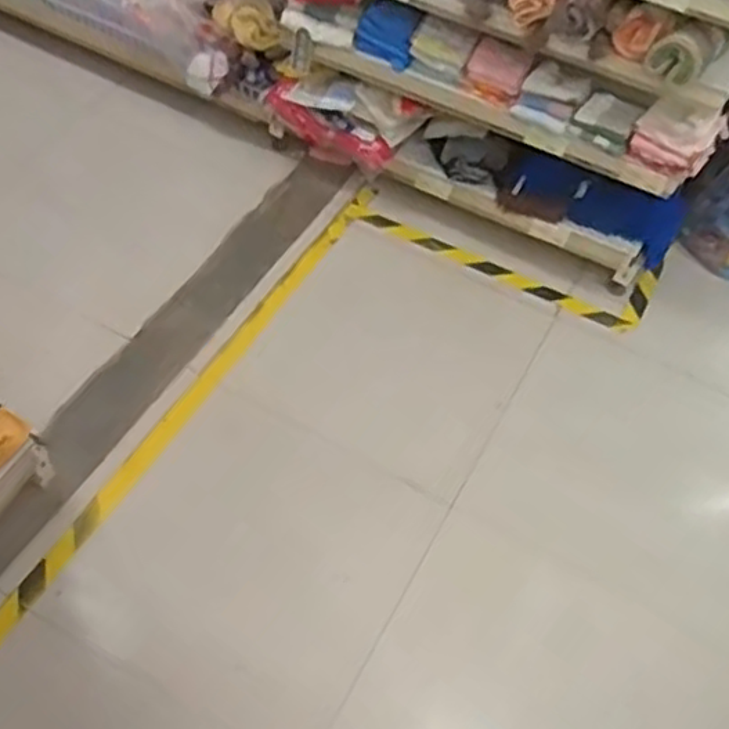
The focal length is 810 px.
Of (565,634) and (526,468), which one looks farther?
(526,468)

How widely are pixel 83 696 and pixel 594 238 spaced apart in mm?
1401

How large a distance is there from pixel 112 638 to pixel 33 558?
207 mm

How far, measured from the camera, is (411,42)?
5.917ft

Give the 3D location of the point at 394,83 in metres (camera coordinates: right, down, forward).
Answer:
(0.062, -0.613, 1.863)

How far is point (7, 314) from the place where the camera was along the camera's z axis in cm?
217.1

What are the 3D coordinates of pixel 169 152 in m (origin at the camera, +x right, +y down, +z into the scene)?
(-0.532, -0.571, 2.231)

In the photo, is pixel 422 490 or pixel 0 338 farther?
pixel 0 338

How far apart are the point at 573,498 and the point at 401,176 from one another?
854 mm

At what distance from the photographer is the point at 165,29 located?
2.037 m

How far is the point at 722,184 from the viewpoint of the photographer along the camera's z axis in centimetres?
193.5

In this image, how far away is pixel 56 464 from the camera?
1.507 meters

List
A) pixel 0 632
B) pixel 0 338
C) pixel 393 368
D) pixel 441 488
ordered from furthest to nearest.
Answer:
1. pixel 0 338
2. pixel 393 368
3. pixel 441 488
4. pixel 0 632

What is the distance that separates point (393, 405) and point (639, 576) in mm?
577

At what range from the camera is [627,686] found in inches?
55.67

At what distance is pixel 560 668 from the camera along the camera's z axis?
1.429 meters

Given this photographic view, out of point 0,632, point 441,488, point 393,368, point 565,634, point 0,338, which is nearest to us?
point 0,632

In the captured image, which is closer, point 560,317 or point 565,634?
point 565,634

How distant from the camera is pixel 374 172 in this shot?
1980mm

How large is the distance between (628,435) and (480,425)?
12.26 inches

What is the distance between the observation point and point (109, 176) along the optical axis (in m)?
2.263

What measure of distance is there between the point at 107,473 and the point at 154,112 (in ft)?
3.665

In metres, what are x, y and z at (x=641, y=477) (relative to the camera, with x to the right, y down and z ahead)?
(0.556, 0.232, 1.683)
